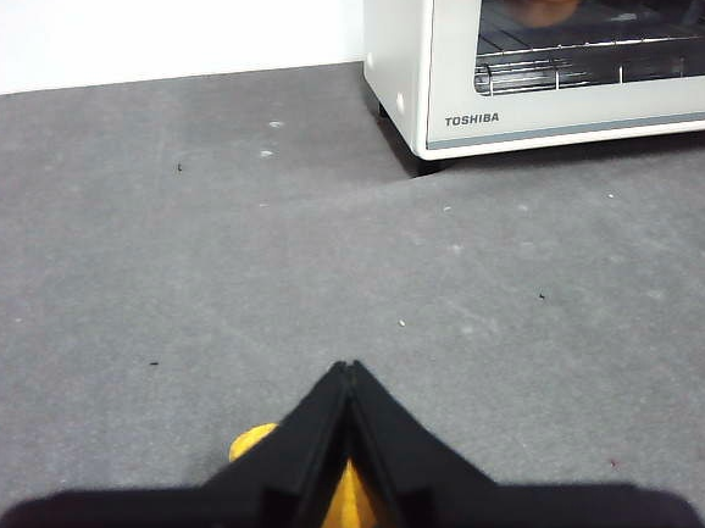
Q: Distance of point 511,295 from camera < 51cm? (yes/no)
A: Yes
Q: Tell me if point 700,499 is beyond 17cm from the camera. (yes/no)
A: Yes
Q: From the camera, how far is point 538,361? (Unit: centimeters)
A: Estimated at 28.2cm.
Q: From this vantage point, how far off is point 98,281? (Unit: centimeters)
A: Approximately 34.8cm.
